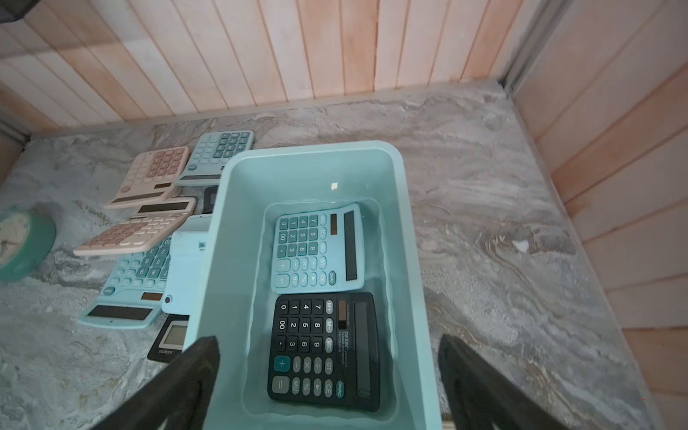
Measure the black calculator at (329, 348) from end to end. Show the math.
Actual size ≈ 14.2 cm
Edges: (271, 344), (379, 352)
Apparent size = √((379 - 271)² + (352 - 344)²) = 108 px
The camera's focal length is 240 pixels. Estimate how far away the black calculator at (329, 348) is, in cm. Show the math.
Distance from the camera = focal length × actual size / apparent size = 240 × 14.2 / 108 = 31.6 cm
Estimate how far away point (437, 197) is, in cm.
40.5
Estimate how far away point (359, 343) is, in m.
0.30
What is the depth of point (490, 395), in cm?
6.6
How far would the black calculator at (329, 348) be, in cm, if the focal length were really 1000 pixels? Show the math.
Distance from the camera = focal length × actual size / apparent size = 1000 × 14.2 / 108 = 131.5 cm
